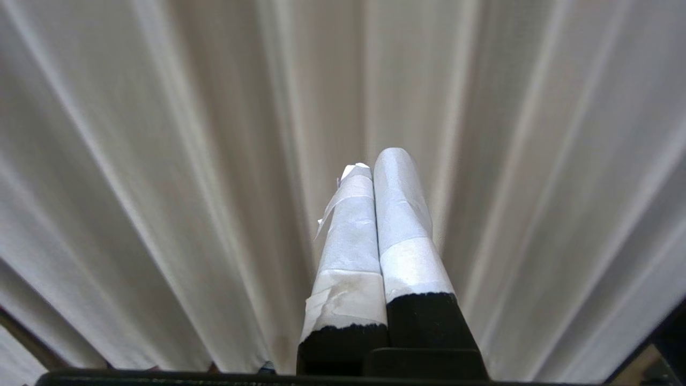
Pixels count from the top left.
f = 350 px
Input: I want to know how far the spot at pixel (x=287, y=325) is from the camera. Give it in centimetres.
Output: 81.9 centimetres
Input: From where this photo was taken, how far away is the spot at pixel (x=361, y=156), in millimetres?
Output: 569 millimetres
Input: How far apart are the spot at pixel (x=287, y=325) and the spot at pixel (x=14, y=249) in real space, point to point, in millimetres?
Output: 595 millimetres
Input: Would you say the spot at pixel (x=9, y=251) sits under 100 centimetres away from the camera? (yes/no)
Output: Yes
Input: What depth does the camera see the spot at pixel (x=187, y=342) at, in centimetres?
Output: 92.3 centimetres
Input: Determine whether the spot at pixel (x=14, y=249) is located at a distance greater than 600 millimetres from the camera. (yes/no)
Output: Yes
